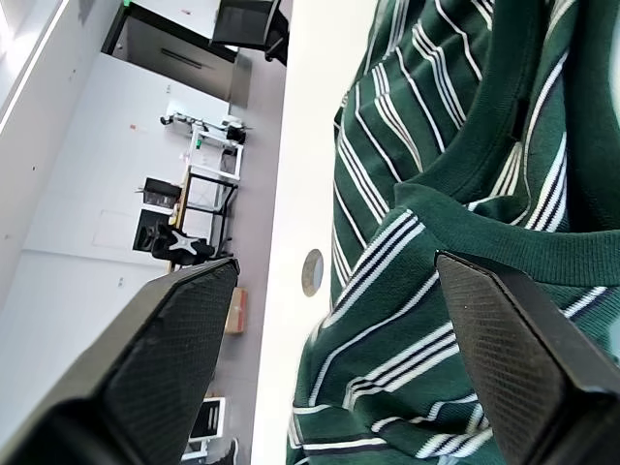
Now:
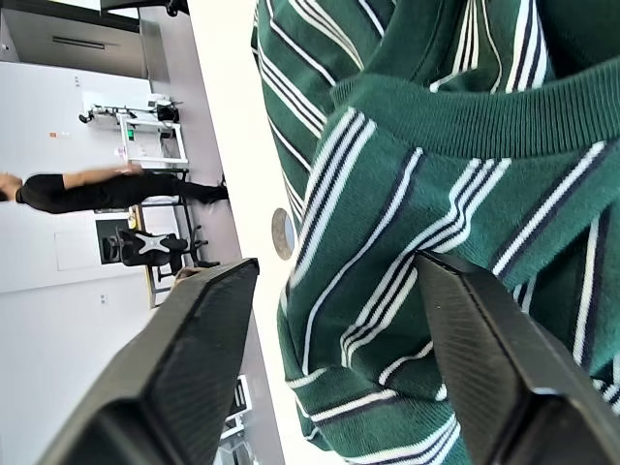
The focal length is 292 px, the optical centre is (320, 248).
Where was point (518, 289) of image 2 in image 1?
hidden
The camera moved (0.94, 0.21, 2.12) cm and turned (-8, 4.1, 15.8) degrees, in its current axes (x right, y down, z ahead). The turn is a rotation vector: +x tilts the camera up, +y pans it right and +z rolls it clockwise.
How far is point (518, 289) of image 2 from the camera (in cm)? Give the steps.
Match in image 1: hidden, so can't triangulate
Depth ≈ 9.3 cm
